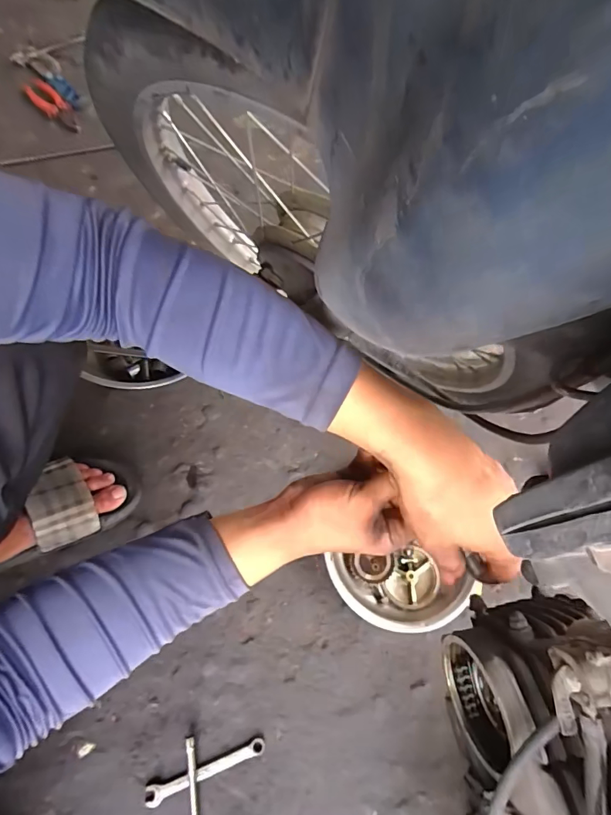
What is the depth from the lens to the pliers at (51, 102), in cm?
88.9
